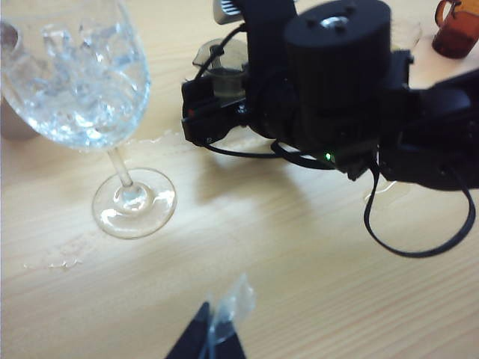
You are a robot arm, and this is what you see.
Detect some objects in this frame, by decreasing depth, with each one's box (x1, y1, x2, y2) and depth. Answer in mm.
amber glass mug: [433, 0, 479, 58]; 437 mm
clear wine glass: [1, 0, 176, 239]; 174 mm

